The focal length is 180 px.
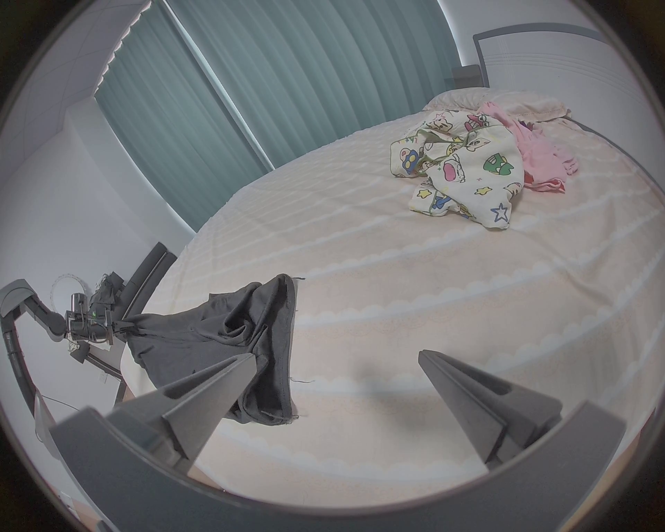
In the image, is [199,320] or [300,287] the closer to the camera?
[300,287]

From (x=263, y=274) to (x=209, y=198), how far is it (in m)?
2.074

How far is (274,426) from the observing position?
0.145 metres

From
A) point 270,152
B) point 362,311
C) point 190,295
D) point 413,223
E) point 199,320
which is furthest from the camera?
point 270,152

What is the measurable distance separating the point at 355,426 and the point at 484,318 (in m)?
0.154

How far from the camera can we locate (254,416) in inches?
5.46

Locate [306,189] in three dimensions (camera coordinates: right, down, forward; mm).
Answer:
(-81, -245, 547)

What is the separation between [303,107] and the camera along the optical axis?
114.2 centimetres

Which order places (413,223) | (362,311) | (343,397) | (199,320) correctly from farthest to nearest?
(199,320) → (413,223) → (362,311) → (343,397)

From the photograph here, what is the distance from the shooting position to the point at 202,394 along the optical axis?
0.151 feet

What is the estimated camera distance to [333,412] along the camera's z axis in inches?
5.50

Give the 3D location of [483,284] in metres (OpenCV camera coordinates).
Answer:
(0.158, 0.019, 0.153)

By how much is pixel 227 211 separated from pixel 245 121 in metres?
0.952

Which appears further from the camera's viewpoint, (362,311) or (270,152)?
(270,152)

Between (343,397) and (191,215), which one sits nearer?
(343,397)

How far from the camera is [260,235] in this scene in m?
0.460

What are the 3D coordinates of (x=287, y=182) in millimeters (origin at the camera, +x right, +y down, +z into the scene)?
(-198, -369, 739)

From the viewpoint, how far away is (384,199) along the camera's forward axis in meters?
0.322

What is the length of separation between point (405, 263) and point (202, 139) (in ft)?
6.895

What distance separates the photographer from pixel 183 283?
533 mm

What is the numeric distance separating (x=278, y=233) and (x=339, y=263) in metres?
0.218

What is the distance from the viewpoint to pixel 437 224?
0.228 m

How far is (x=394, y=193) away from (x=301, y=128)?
143.6 cm
